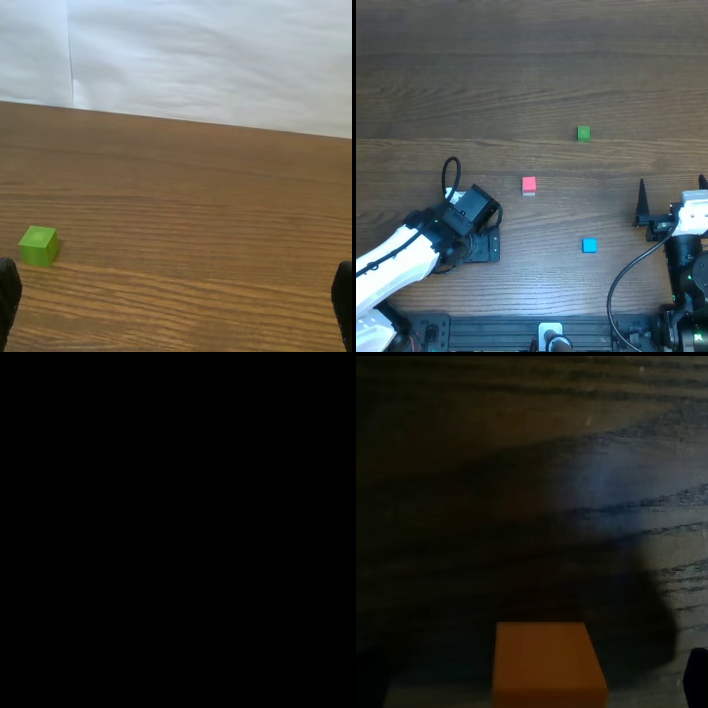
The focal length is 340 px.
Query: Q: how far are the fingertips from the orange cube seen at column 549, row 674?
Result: 0.8 inches
